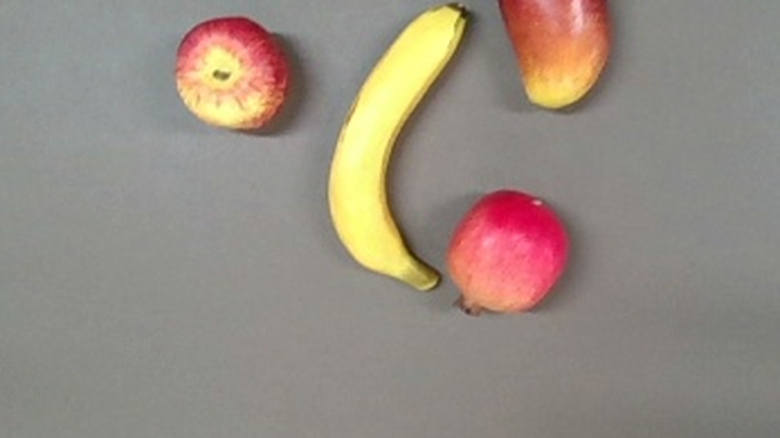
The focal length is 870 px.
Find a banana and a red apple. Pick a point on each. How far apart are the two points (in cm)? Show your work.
Banana: pixel (423, 48), depth ≈ 56.4 cm
Red apple: pixel (230, 57), depth ≈ 54.7 cm
Offset across the image ≈ 12.2 cm
Depth offset = 56.4 - 54.7 = 1.7 cm
Straight-line distance = √(offset across the image² + depth offset²) = √(12.2² + 1.7²) = 12.3 cm
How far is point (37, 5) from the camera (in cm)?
61.7
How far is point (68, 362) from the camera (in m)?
0.653
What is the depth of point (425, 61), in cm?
56.5
